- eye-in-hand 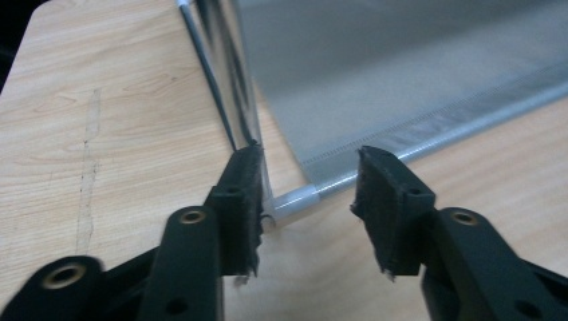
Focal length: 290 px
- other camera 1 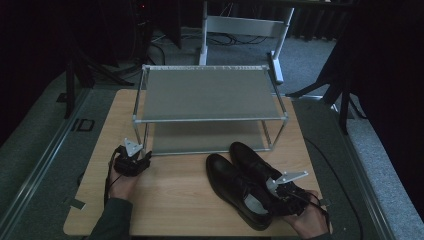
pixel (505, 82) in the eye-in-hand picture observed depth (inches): 7.8
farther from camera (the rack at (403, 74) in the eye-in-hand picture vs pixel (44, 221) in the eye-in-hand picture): rack at (403, 74) in the eye-in-hand picture
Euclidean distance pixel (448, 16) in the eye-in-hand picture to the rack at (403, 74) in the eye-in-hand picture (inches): 3.4
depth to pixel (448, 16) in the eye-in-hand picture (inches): 9.7
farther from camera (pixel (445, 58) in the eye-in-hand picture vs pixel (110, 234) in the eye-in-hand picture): pixel (445, 58) in the eye-in-hand picture
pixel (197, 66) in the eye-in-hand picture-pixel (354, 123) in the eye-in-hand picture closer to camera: pixel (354, 123) in the eye-in-hand picture
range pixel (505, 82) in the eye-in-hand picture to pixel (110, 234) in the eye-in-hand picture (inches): 10.6
